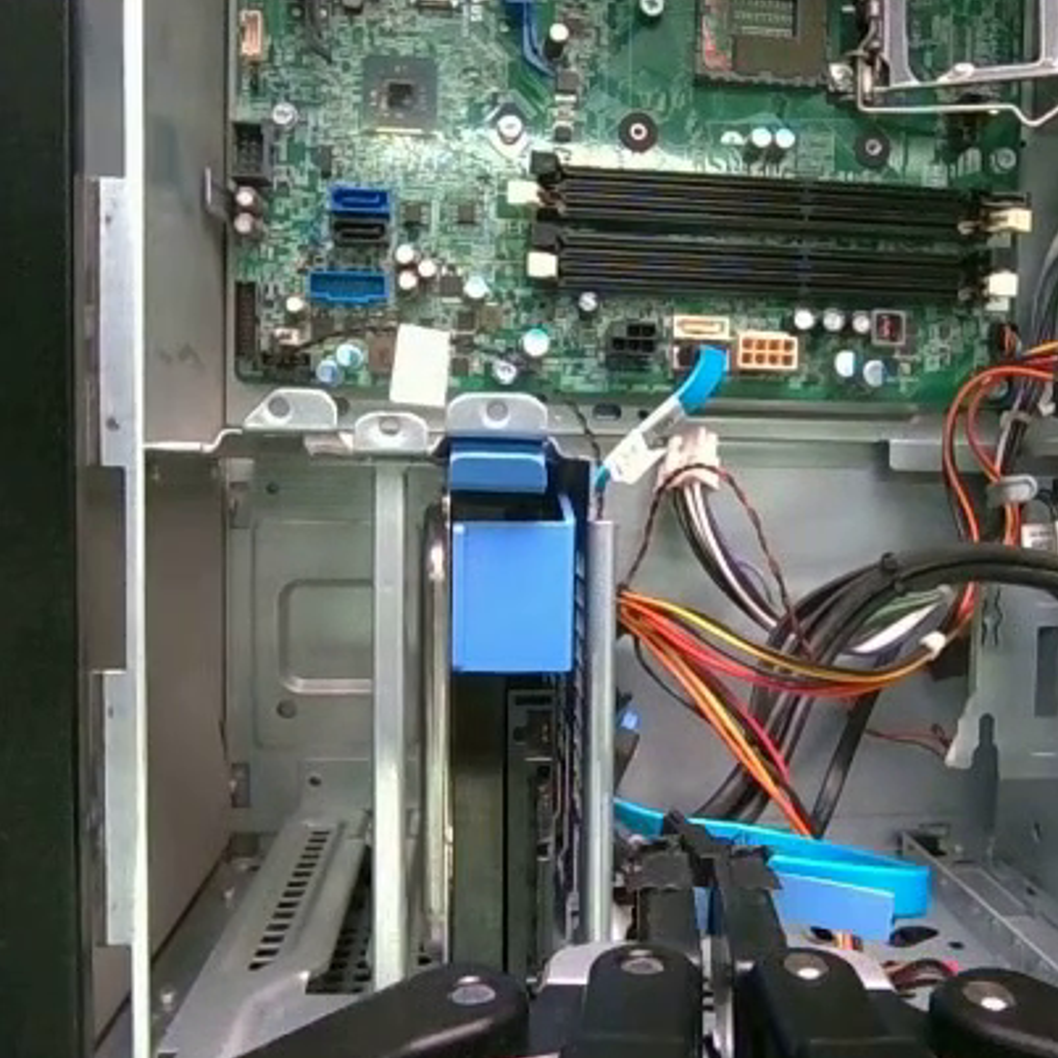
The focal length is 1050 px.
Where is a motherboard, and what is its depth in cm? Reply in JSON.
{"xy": [548, 125], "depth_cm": 31.9}
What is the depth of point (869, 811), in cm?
35.7
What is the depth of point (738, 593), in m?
0.313
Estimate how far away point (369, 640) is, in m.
0.334
